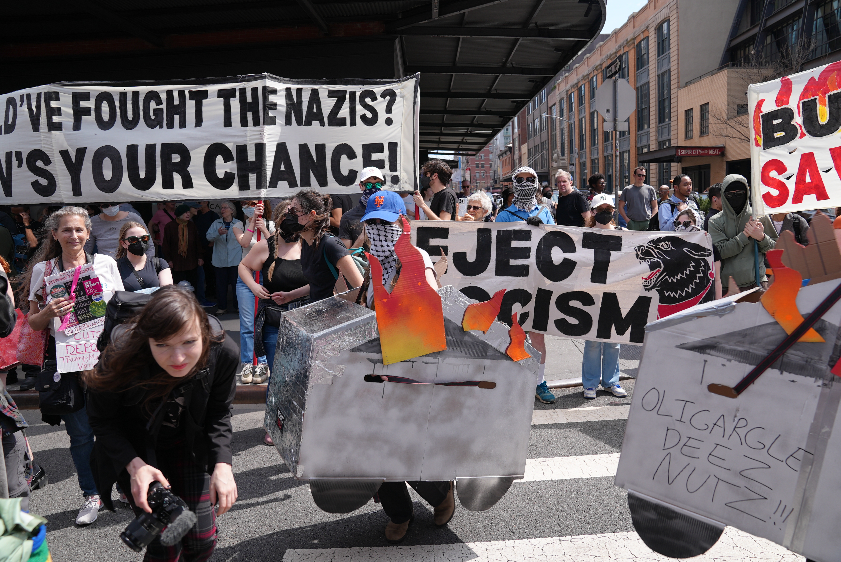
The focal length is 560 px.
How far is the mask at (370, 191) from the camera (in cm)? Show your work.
Edge pixels: (366, 182), (366, 207)
Real size ~ 19.7 cm
Apparent size = 207 - 182 = 25 px
Depth = focal length * real size / apparent size = 560 * 19.7 / 25 = 441.3 cm
